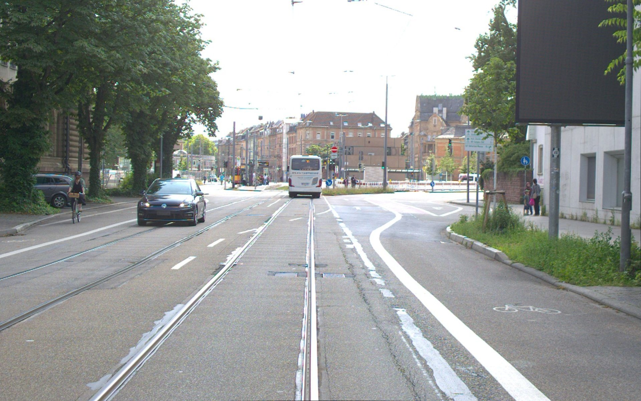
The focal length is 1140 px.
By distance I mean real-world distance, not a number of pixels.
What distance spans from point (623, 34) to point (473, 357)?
16.0m

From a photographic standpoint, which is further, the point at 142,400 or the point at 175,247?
the point at 175,247

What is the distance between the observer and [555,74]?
2460cm

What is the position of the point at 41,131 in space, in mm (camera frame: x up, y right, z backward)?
(2453, -10615, -43854)

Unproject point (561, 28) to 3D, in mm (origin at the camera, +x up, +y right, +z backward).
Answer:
(3574, 5208, -24542)

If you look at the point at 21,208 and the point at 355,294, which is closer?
the point at 355,294

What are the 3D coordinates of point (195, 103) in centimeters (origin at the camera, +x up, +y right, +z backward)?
(607, -810, -7511)

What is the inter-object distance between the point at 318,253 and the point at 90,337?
1309 cm

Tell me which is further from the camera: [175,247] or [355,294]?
[175,247]

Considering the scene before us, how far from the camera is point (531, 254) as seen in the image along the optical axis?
2327 cm

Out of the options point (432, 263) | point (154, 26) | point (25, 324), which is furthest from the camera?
point (154, 26)

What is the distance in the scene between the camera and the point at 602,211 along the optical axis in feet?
146

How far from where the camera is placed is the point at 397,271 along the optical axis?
19602 mm

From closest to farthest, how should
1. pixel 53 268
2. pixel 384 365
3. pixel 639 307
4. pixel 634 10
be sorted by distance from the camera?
pixel 384 365
pixel 639 307
pixel 53 268
pixel 634 10

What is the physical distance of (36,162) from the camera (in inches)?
1728

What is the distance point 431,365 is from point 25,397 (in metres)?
3.35

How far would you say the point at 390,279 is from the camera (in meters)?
18.0

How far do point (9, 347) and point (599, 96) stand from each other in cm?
1725

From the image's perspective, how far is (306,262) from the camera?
20953 millimetres

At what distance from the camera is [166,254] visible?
22409 millimetres

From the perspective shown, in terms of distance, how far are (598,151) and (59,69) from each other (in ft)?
69.3

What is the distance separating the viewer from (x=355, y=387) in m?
8.44

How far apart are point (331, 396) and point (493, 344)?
3.33 meters
